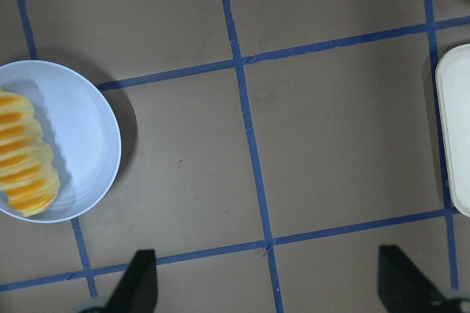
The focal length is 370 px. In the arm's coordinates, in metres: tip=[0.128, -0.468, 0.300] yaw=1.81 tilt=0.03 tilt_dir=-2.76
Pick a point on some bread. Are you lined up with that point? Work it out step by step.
Bread: pixel (16, 152)
Spot straight below the gripper: (249, 149)
Error right in the picture ≈ -0.270 m
Error up in the picture ≈ 0.009 m
Picture right, in the arm's axes = (cos(yaw), sin(yaw)) = (cos(1.81), sin(1.81)) = (-0.237, 0.972)
Picture up, in the arm's axes = (-sin(yaw), cos(yaw)) = (-0.972, -0.237)
Move = error right * picture right + error up * picture up = -0.270 * (-0.237, 0.972) + 0.009 * (-0.972, -0.237) = (0.055, -0.265) m
Goal = tip + move = (0.128, -0.468) + (0.055, -0.265) = (0.183, -0.733) m
Length of the move = sqrt(0.055^2 + (-0.265)^2) = 0.271 m
Lined up (within 0.02 m)? 0.271 >= 0.02, so no
